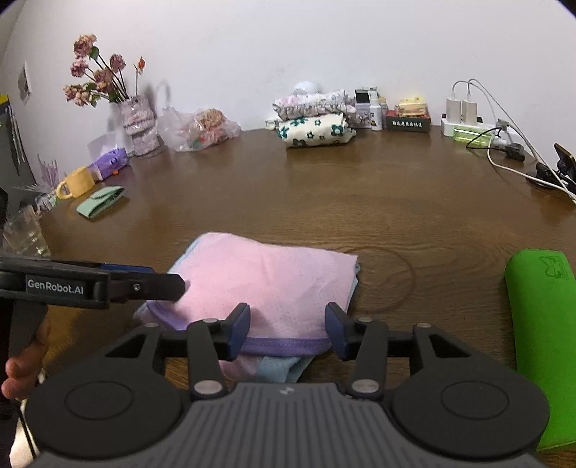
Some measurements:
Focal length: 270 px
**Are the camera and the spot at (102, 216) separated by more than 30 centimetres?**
Yep.

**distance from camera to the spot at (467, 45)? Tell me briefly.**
Roughly 41.9 centimetres.

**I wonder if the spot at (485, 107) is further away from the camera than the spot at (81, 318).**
Yep.

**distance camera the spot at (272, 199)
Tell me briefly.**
35.9 centimetres from the camera.

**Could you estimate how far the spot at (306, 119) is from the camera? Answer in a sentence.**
Its depth is about 49.6 centimetres.

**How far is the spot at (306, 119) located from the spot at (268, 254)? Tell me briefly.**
38.1 centimetres or so.

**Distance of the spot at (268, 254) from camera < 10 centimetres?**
Nope.

